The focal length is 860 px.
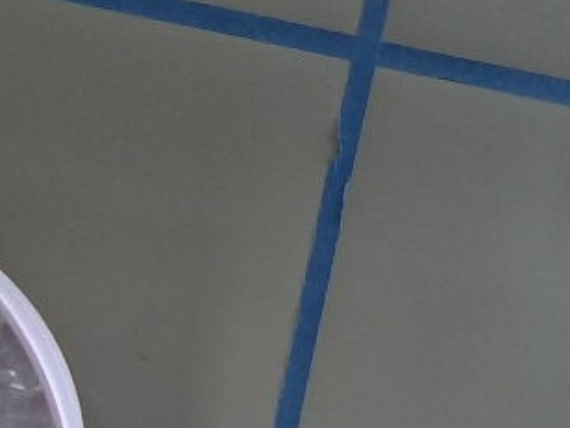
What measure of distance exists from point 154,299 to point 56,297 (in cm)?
4.0

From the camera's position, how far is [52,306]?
0.355 metres

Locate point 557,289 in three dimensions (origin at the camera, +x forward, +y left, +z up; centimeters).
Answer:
(34.1, -11.1, -3.1)

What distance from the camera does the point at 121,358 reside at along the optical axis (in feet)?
1.155

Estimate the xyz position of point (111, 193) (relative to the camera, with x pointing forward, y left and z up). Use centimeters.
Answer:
(35.3, 6.9, 0.8)

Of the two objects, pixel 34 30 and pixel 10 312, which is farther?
pixel 34 30

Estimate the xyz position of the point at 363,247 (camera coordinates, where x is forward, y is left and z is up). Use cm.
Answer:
(34.7, -3.2, -1.4)

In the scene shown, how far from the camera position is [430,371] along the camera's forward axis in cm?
34.4

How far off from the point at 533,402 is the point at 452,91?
13.1 centimetres

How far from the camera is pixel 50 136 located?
0.355 m

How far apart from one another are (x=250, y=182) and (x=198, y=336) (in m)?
0.066

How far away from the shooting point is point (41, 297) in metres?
0.356

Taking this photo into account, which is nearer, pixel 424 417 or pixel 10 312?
pixel 10 312

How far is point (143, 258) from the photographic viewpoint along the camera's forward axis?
0.352 m

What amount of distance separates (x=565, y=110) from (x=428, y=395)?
0.421 feet

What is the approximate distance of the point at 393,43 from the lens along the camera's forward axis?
1.140 feet

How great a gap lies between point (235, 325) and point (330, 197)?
0.212ft

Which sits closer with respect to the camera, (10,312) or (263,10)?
(10,312)

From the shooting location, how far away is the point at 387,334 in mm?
346

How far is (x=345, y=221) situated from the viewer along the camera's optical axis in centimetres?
34.7

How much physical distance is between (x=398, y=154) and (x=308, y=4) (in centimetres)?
7.0
